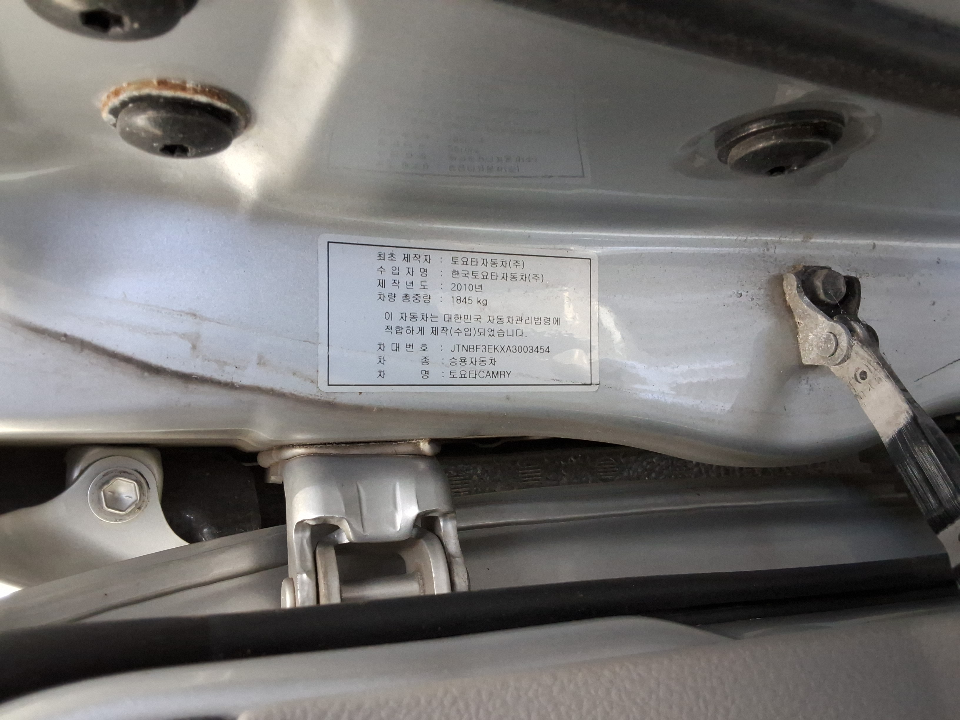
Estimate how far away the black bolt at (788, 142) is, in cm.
20.0
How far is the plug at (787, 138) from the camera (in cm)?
20.0
